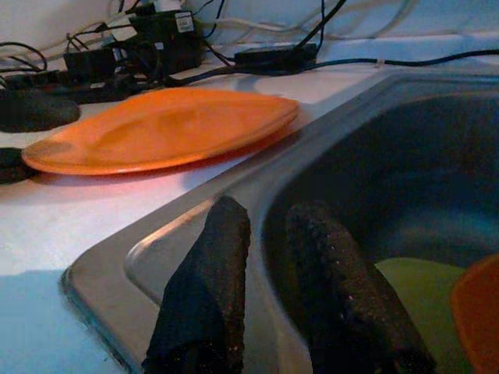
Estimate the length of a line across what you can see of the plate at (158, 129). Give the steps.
Real size ~ 23.2 cm
Edges: (24, 158), (294, 100)
Apparent size = sqrt((294 - 24)**2 + (158 - 100)**2) = 276 px
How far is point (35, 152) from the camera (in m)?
0.256
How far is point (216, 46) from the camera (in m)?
0.639
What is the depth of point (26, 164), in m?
0.248
